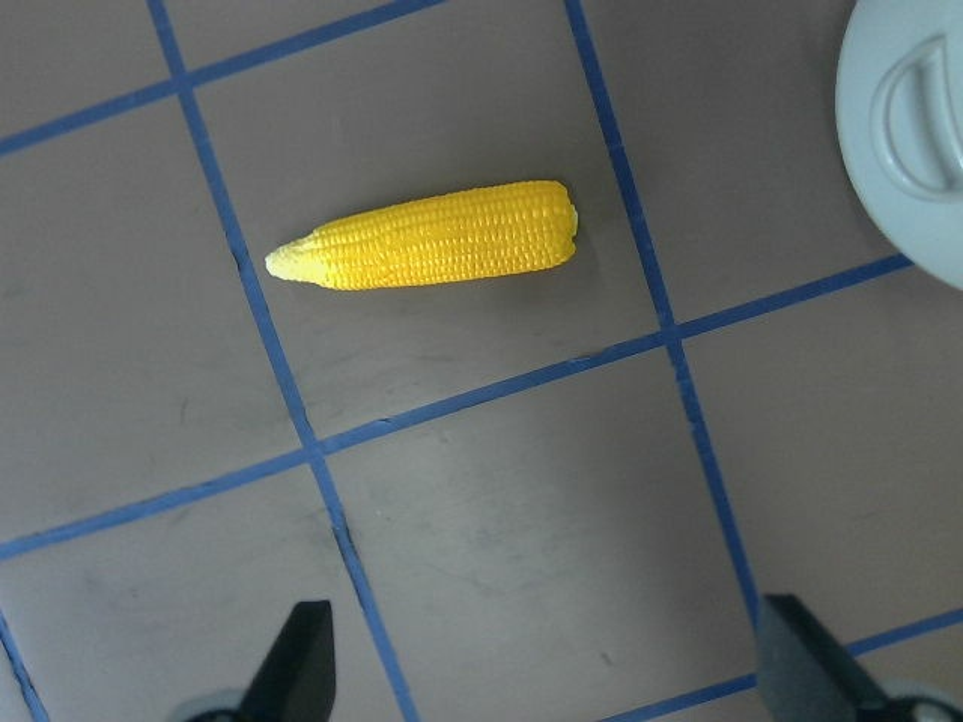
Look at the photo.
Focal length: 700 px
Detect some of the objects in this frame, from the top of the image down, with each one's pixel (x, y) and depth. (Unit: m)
1. white plastic lid: [900, 74]; 0.311 m
2. yellow corn cob: [515, 227]; 0.384 m

